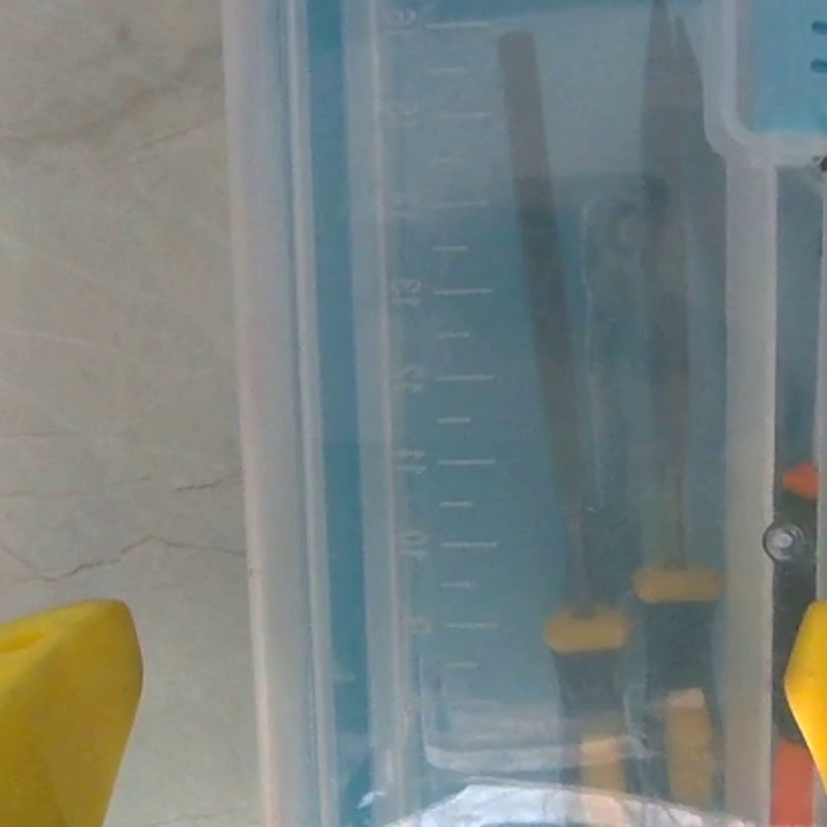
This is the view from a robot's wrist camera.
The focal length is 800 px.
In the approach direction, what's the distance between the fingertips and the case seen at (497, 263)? 13.7 cm
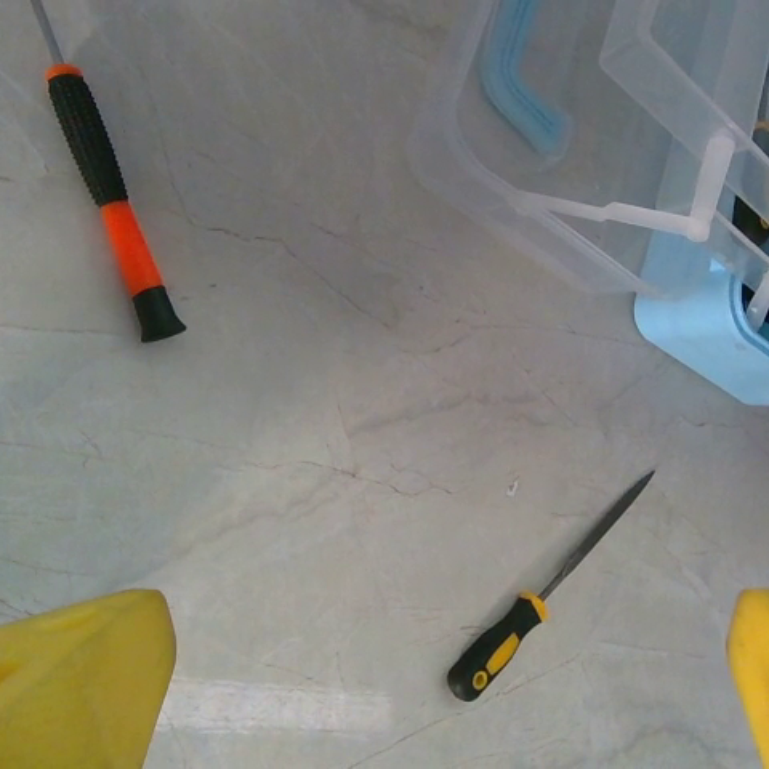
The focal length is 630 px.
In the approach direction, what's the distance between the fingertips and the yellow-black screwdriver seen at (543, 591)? 17.7 cm
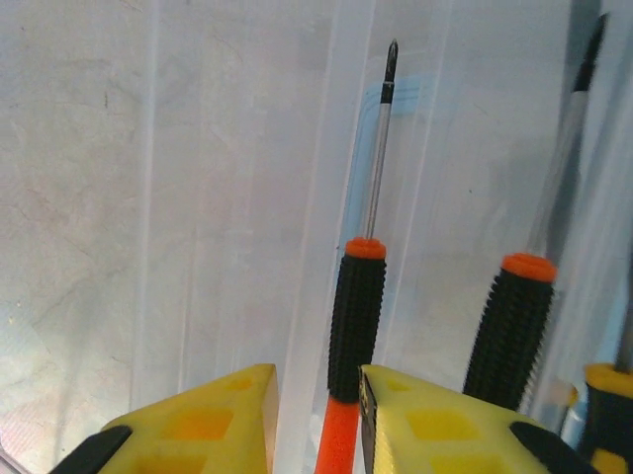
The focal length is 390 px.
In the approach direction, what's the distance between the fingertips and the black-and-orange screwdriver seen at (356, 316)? 1.8 cm
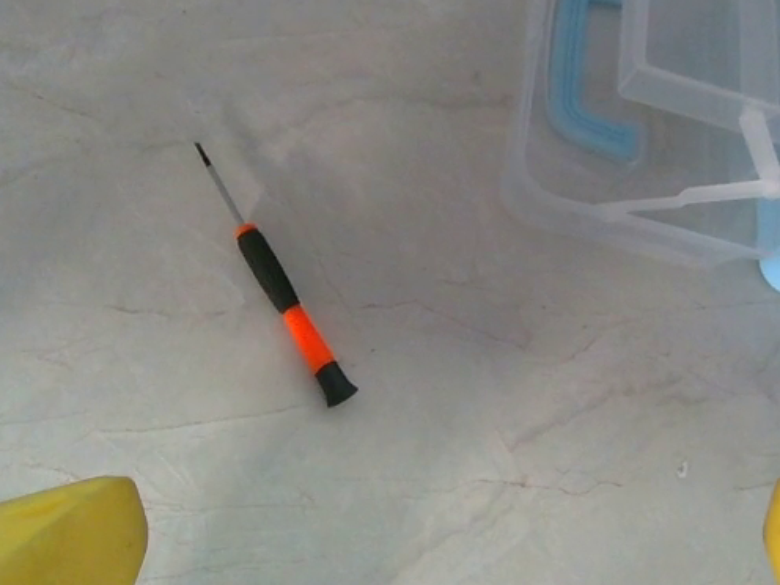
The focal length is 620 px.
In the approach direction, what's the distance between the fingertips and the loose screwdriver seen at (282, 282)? 18.9 cm
